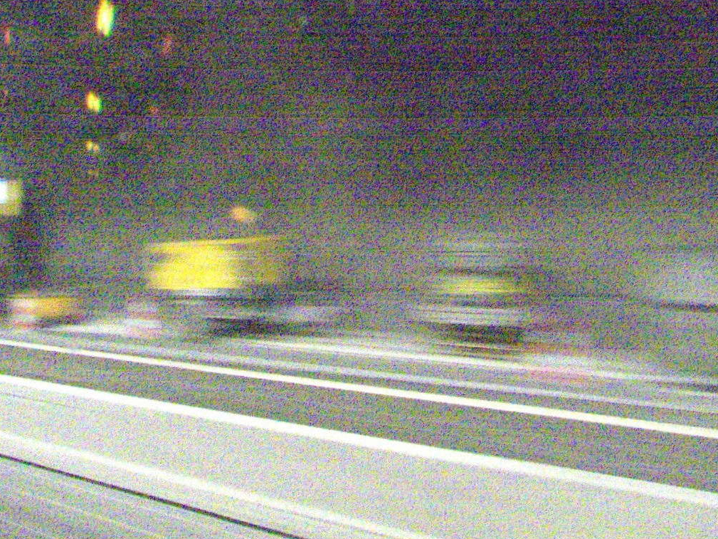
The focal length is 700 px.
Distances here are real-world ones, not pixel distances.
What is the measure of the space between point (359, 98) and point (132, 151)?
649 centimetres

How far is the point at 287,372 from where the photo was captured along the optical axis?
8.70 metres

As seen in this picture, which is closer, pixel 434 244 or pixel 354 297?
pixel 434 244

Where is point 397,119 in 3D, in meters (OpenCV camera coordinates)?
(0.66, -2.43, 11.68)

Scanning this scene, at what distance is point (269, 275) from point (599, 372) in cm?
560

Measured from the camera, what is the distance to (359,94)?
1190cm

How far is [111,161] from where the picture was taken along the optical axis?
16.6m

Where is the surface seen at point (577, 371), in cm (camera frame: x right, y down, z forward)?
(273, 122, 856)

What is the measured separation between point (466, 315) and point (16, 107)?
524 inches

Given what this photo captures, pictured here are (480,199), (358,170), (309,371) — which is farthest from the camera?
(358,170)

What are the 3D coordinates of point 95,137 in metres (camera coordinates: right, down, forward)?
(-6.02, -2.92, 16.61)

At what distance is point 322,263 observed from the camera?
13222mm

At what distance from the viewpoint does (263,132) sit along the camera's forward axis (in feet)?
44.5

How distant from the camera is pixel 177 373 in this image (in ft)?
28.6

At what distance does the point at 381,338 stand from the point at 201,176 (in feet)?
20.0

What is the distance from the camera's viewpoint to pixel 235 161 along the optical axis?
47.0 feet

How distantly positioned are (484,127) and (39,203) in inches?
509

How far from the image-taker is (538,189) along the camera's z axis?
10.6m

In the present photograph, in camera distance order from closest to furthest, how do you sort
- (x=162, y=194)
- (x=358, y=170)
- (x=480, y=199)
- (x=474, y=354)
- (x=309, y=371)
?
(x=309, y=371) → (x=474, y=354) → (x=480, y=199) → (x=358, y=170) → (x=162, y=194)

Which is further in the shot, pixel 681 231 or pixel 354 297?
pixel 354 297

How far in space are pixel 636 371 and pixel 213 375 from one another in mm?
5102

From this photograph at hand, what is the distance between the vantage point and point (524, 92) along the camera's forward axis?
33.6 feet

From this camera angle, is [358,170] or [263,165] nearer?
[358,170]
